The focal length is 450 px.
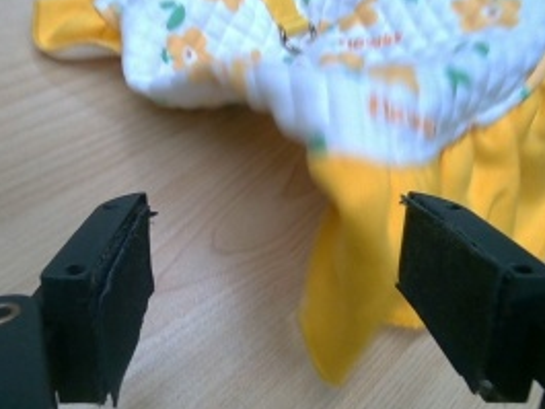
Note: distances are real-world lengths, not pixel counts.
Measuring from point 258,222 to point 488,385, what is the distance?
12.0cm

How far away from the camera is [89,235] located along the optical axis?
7.8 centimetres

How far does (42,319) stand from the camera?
64 millimetres

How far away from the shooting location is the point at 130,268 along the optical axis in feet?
0.283

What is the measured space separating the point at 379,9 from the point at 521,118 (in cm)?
7.8

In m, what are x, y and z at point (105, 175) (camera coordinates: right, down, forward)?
(-0.070, -0.012, 0.181)

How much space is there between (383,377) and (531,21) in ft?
0.542

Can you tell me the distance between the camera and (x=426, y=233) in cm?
9.4

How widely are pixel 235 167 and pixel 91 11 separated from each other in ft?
0.362

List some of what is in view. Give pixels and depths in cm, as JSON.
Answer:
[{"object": "yellow hem", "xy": [340, 301], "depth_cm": 15.0}]

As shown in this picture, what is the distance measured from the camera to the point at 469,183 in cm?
18.8

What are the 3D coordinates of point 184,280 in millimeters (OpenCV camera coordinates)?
(-33, 28, 164)

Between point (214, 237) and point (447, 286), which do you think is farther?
point (214, 237)

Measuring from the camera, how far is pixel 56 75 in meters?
0.206

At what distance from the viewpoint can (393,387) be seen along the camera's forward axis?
162 millimetres

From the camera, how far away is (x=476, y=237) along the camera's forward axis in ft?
0.270

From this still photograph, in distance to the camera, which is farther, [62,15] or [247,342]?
[62,15]
